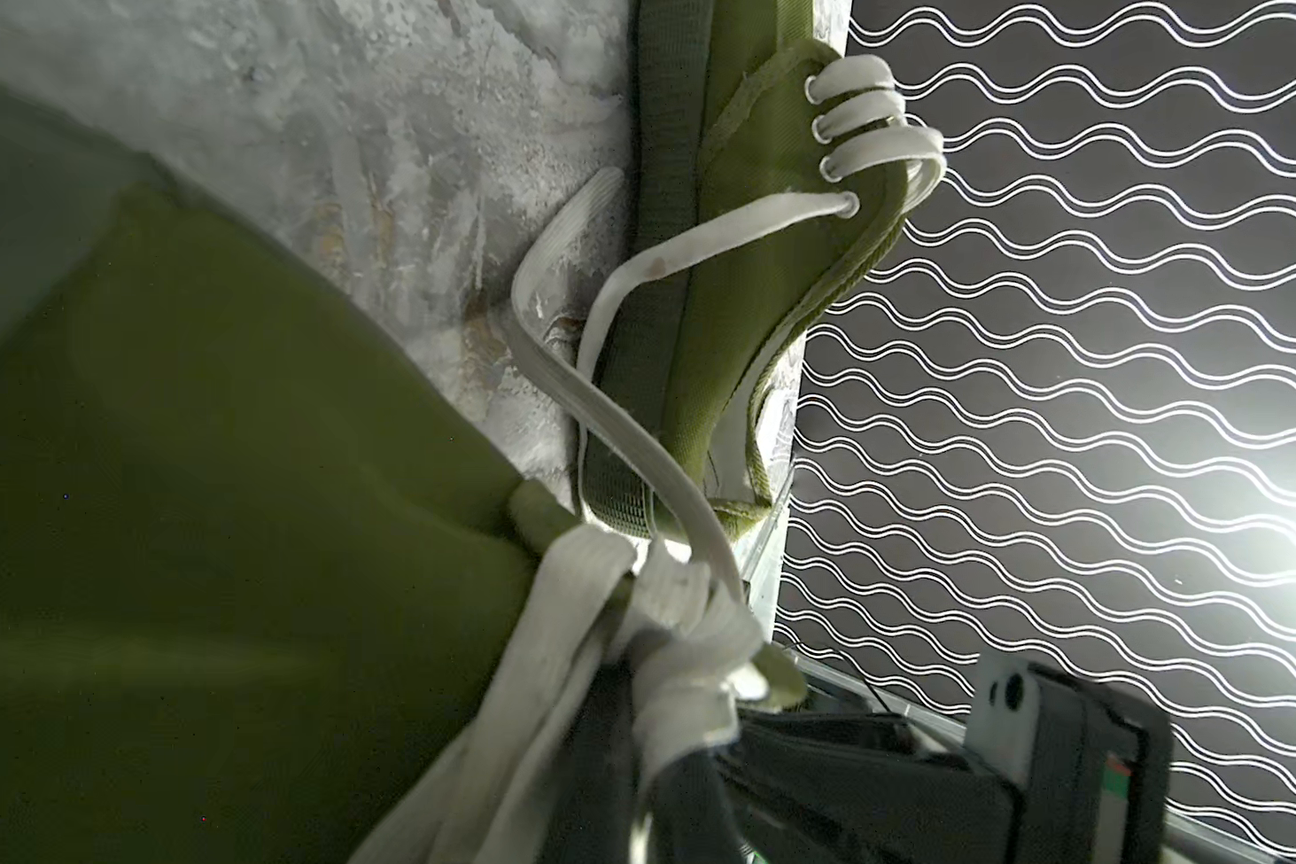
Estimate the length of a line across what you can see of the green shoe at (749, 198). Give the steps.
Actual span ≈ 8.7 cm
Edge pixels: (640, 181), (900, 223)
Span in the image = √((900 - 640)² + (223 - 181)²) = 263 px
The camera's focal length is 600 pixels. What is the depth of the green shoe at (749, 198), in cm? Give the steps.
Depth = focal length · actual span / span in the image = 600 · 8.7 / 263 = 19.8 cm
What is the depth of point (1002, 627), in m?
0.697
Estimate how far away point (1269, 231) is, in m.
0.483
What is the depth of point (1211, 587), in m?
0.588
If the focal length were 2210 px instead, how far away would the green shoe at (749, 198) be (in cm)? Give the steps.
Depth = focal length · actual span / span in the image = 2210 · 8.7 / 263 = 73.1 cm
